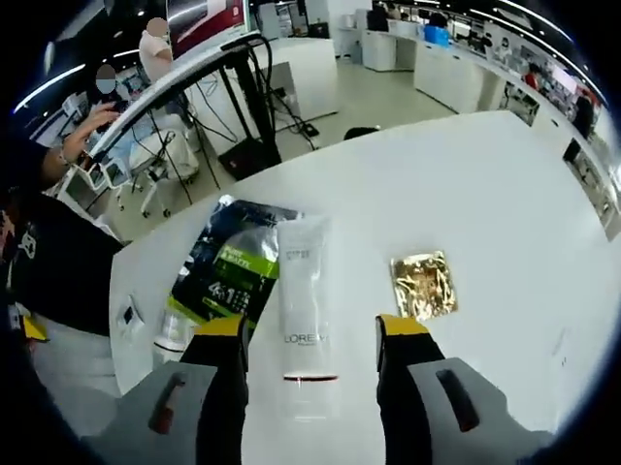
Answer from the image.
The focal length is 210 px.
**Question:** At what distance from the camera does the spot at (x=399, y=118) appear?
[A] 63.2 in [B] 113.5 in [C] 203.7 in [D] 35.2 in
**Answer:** A

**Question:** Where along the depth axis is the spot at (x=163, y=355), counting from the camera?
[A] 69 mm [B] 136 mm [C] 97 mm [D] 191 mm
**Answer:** B

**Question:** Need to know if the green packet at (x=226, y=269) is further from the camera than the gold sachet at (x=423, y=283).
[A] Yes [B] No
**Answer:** A

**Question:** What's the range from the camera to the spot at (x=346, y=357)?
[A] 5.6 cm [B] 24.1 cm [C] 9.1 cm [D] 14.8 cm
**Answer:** D

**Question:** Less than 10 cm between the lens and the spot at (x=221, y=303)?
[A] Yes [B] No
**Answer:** B

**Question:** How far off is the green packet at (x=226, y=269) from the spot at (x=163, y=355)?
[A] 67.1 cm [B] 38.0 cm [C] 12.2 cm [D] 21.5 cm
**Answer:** C

